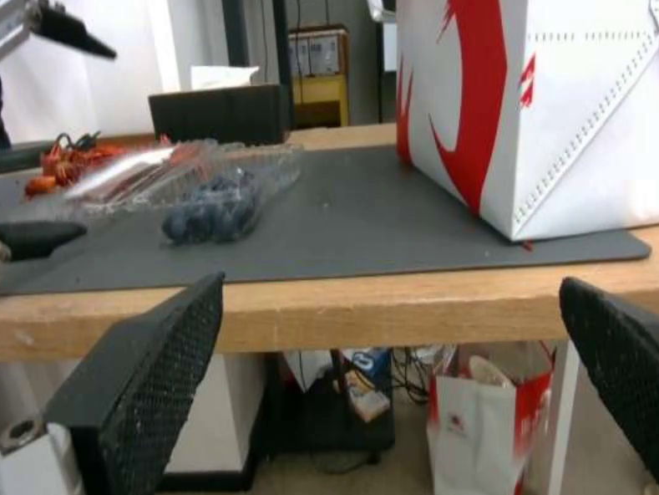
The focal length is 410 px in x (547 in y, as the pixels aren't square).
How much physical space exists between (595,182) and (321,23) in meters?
2.579

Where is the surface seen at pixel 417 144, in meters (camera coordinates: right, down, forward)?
(0.093, -0.080, 0.424)

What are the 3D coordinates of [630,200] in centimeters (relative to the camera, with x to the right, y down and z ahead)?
(20.5, -2.4, 26.3)

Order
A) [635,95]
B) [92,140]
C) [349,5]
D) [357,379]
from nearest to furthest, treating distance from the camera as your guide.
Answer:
[635,95]
[92,140]
[357,379]
[349,5]

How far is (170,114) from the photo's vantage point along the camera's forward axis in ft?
2.393

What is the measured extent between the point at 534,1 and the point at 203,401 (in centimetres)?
107.8

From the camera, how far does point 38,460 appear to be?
63 mm

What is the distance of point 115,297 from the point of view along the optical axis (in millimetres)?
271

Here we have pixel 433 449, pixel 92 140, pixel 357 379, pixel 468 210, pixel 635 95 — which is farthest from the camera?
pixel 357 379

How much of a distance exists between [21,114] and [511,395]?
117.8 cm

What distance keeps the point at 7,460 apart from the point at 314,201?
13.51 inches

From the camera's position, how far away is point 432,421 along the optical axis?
1.038m

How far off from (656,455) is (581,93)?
0.216m

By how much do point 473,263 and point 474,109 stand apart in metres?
0.094

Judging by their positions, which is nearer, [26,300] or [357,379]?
[26,300]

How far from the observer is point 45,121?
0.916 meters

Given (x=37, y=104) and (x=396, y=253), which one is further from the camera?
(x=37, y=104)

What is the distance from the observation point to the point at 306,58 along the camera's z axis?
7.798ft

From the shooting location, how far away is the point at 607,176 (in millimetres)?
258

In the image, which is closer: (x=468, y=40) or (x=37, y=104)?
(x=468, y=40)

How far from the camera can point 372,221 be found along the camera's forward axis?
0.337m

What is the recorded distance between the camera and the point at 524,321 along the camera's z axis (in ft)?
0.710

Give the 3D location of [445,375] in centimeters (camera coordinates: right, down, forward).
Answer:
(29.4, 24.4, 99.9)
